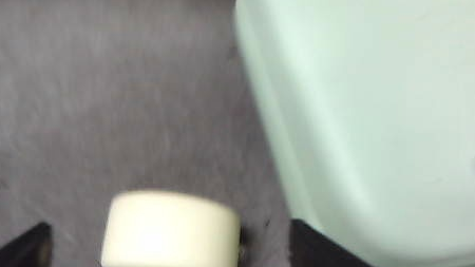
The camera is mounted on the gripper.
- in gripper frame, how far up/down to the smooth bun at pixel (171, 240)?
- Down: 4.9cm.
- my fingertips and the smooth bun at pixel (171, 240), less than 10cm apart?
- Yep.
